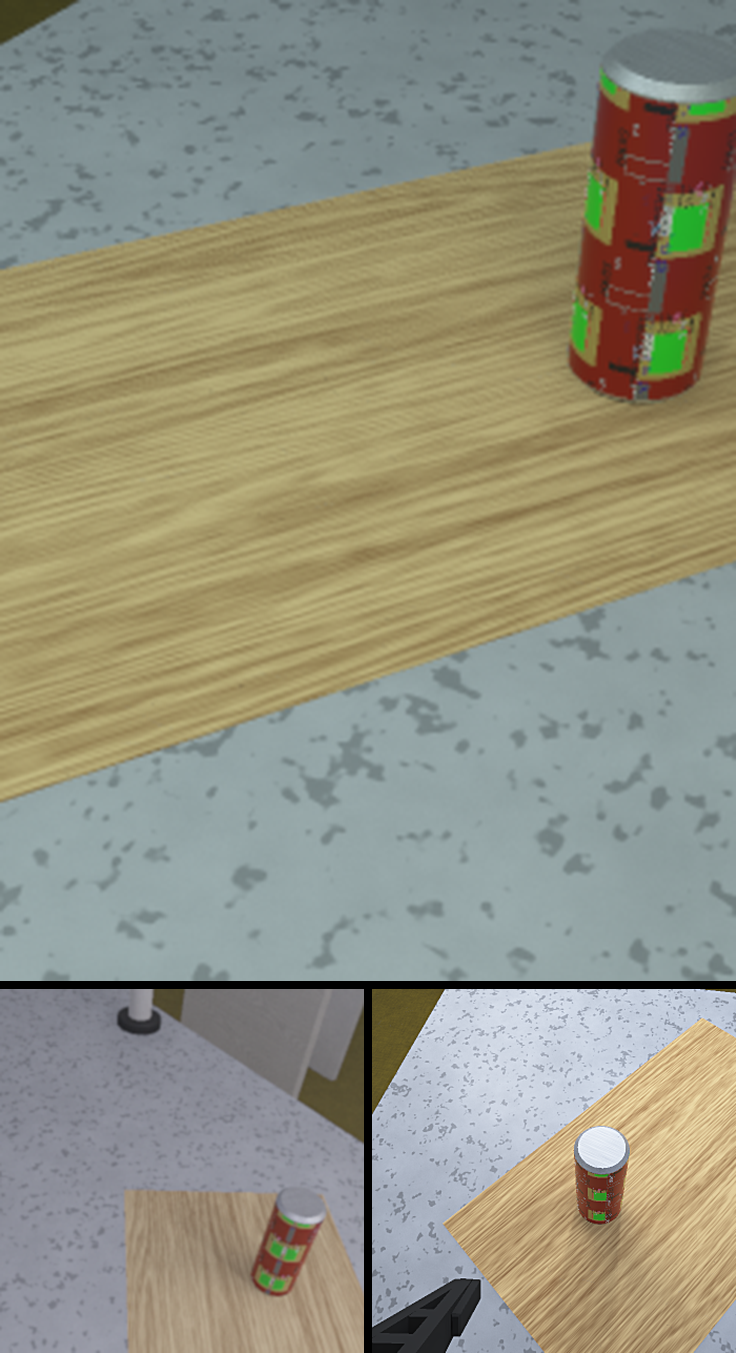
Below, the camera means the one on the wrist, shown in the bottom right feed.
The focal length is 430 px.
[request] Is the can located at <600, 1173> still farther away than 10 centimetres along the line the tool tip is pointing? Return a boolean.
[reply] true
